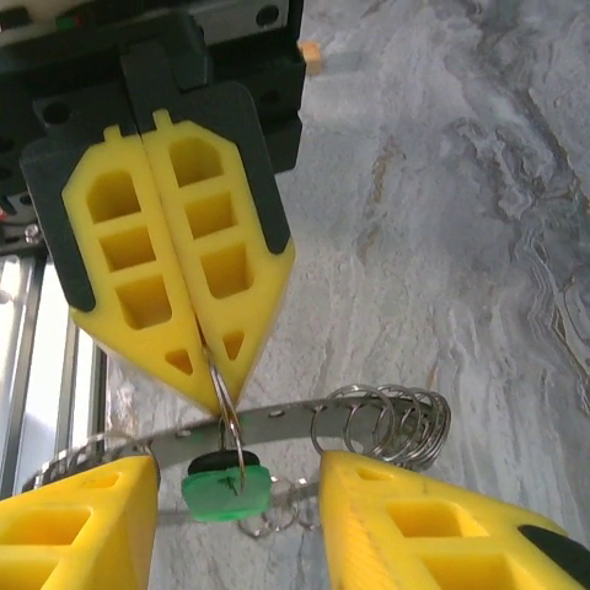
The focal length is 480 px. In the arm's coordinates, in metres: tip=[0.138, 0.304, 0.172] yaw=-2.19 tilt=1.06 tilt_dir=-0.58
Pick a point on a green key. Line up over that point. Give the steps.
Green key: pixel (215, 497)
Spot straight below the gripper: (243, 491)
Gap right in the picture ≈ -0.006 m
Gap up in the picture ≈ 0.000 m
Picture right, in the arm's axes = (cos(yaw), sin(yaw)) = (cos(-2.19), sin(-2.19)) = (-0.580, -0.814)
Picture up, in the arm's axes = (-sin(yaw), cos(yaw)) = (0.814, -0.580)
Move = gap right × picture right + gap up × picture up = -0.006 × (-0.580, -0.814) + 0.000 × (0.814, -0.580) = (0.003, 0.005) m
Target = tip + move = (0.138, 0.304) + (0.003, 0.005) = (0.141, 0.309) m
Length of the move = √(0.003² + 0.005²) = 0.006 m
Lined up before moving (within 0.02 m)? 0.006 < 0.02, so yes
